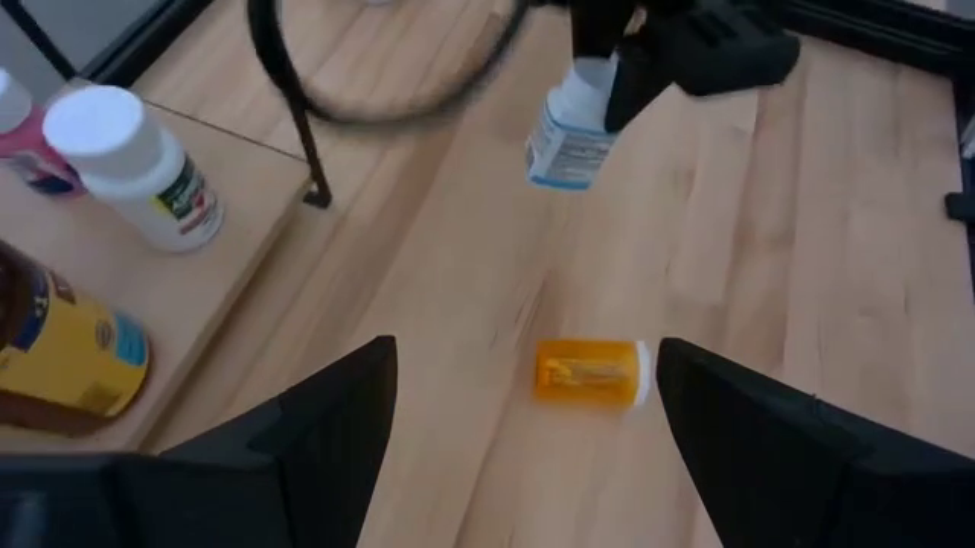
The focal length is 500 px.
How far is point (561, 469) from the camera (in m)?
0.32
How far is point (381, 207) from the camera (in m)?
0.39
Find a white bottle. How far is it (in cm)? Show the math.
Location: (113, 142)
Edge pixels: (100, 200), (172, 135)
Apparent span = √((172 − 100)² + (200 − 135)²) = 97 px
Actual span ≈ 4.9 cm
Depth = focal length × actual span ÷ apparent span = 500 × 4.9 ÷ 97 = 25.3 cm
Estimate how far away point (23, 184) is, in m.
0.32
